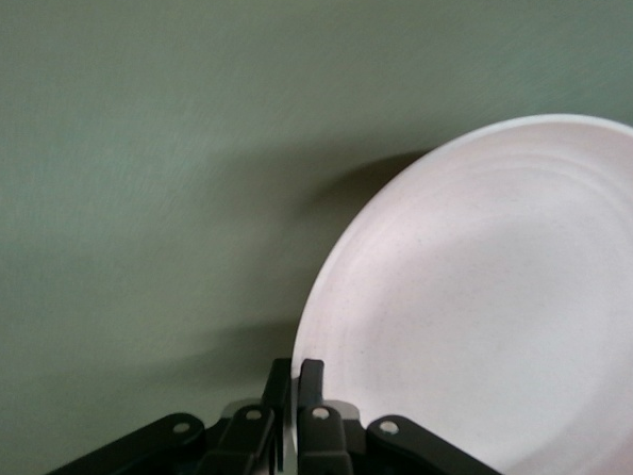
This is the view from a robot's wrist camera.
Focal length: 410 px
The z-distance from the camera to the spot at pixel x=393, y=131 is 18.6 cm.
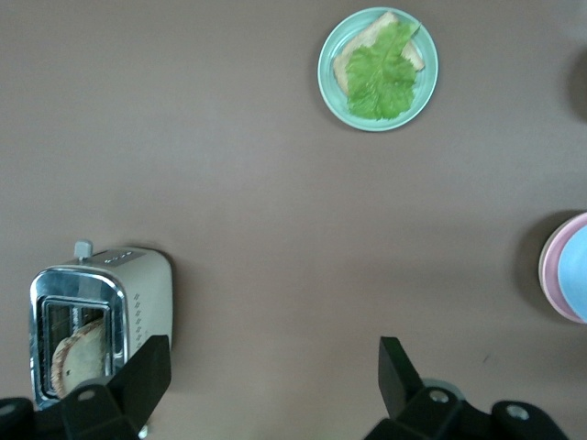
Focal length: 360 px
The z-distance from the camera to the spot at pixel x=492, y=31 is 60.2 cm.
